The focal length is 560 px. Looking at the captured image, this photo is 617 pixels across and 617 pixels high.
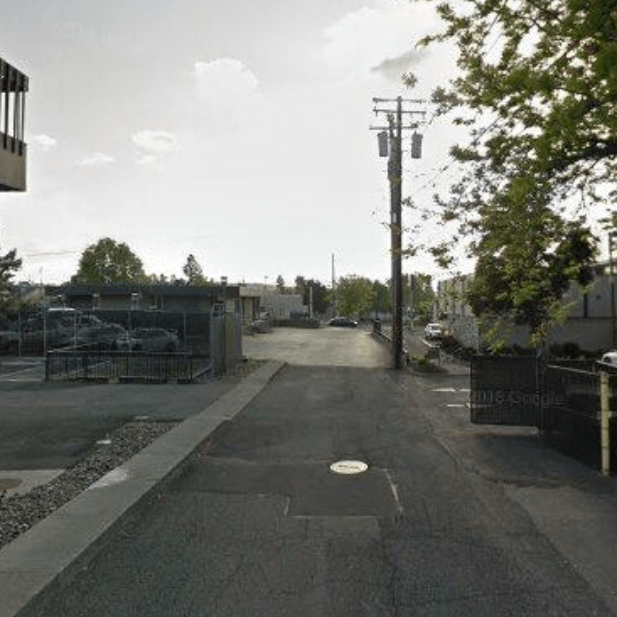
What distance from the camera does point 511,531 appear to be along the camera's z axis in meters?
6.37

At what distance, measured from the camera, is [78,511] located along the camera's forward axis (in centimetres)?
660

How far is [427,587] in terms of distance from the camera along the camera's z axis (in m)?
4.97

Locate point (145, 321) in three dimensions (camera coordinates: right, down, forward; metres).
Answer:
(-8.14, 0.64, 28.70)

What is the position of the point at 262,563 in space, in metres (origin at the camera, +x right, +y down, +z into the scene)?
(-0.44, 2.46, 5.48)

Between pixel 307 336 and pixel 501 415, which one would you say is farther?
pixel 307 336

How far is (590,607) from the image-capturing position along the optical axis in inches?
181

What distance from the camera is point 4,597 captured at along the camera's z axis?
179 inches

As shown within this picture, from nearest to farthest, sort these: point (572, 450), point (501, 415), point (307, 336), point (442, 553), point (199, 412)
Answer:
point (442, 553)
point (572, 450)
point (501, 415)
point (199, 412)
point (307, 336)

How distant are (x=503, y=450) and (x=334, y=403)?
589cm

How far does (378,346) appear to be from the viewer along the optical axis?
1533 inches

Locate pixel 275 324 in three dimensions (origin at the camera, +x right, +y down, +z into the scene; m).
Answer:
(-4.38, 2.22, 77.69)

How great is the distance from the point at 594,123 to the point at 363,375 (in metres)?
16.1

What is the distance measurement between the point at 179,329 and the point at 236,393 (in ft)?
36.5

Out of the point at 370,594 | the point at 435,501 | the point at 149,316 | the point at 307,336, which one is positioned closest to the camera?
the point at 370,594

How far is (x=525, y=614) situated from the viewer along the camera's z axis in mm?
4474

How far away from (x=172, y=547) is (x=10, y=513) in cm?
227

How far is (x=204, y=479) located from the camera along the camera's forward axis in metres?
8.35

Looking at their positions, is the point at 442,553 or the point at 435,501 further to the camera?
the point at 435,501

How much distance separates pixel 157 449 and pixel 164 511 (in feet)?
9.15

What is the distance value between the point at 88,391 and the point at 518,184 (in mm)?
14541

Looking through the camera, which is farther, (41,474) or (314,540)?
(41,474)

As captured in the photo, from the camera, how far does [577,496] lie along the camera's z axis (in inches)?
301
